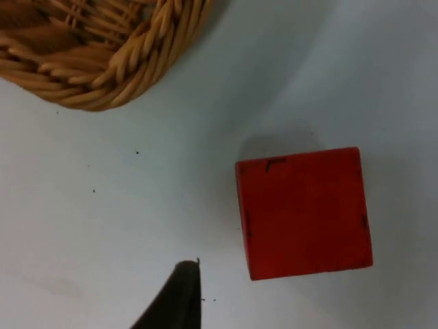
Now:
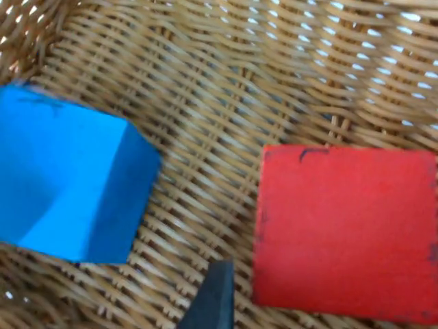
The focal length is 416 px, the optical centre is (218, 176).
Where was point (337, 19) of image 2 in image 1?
out of view
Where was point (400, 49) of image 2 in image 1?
out of view
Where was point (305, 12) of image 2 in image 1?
out of view
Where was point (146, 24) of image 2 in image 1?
out of view
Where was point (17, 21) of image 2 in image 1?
out of view
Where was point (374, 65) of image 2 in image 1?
out of view
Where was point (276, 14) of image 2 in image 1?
out of view
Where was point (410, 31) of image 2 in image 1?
out of view
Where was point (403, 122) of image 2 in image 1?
out of view
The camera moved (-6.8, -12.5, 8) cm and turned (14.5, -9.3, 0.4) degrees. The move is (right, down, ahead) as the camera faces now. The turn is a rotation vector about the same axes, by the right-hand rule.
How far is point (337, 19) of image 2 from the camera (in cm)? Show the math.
Match in image 1: out of view, so can't triangulate
Estimated depth ≈ 15.3 cm
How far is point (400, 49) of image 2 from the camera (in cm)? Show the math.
Match in image 1: out of view, so can't triangulate
Estimated depth ≈ 14.8 cm
